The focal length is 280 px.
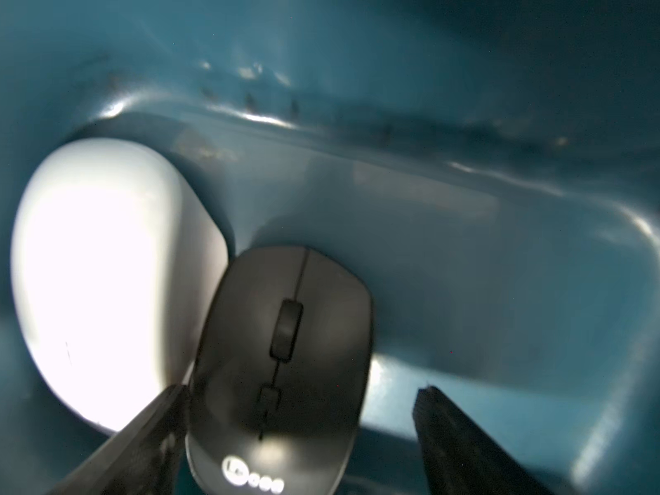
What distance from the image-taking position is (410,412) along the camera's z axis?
115 mm

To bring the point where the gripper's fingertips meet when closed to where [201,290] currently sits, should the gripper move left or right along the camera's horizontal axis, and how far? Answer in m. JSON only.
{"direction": "left", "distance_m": 0.036}

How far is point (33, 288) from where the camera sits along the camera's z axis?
2.95 inches

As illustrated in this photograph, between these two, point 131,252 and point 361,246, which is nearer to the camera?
point 131,252

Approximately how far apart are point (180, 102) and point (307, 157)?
47 mm

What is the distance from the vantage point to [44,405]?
10.1 centimetres

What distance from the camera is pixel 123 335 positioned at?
0.078m

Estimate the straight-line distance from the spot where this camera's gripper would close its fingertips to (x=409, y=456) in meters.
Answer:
0.056

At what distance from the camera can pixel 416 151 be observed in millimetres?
92

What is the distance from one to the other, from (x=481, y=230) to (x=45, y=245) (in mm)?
136

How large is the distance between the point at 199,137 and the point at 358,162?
0.057 metres

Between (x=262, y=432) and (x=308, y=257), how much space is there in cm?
5.3

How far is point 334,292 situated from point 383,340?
0.035 m

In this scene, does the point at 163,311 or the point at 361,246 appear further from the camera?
the point at 361,246

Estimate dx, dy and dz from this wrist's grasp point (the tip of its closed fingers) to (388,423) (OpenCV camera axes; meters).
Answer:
(0.031, 0.018, 0.021)

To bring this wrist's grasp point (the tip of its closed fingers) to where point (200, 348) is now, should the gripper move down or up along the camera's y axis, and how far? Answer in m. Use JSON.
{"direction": "up", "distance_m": 0.018}

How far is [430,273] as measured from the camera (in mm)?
103

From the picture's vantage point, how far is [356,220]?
0.099 meters

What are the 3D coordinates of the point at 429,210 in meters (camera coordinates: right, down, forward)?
(0.033, -0.012, 0.098)

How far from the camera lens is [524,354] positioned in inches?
4.29

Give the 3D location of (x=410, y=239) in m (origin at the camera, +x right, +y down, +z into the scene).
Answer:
(0.028, -0.003, 0.100)

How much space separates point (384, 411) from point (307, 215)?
8.0 centimetres

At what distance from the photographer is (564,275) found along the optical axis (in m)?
0.102

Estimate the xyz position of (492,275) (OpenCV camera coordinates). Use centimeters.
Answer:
(5.6, 0.9, 10.3)
